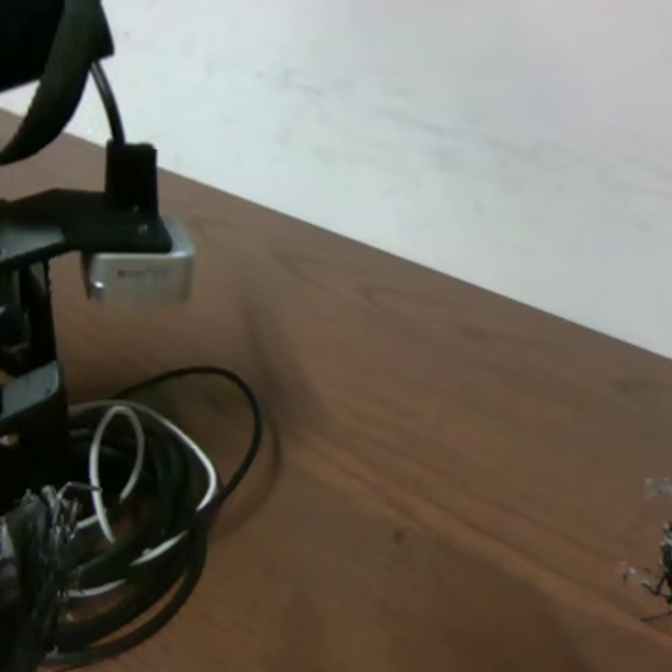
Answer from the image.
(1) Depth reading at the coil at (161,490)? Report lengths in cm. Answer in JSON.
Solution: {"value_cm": 29.7}
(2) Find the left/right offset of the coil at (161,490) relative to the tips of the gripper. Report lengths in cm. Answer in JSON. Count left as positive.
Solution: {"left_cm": 9.4}
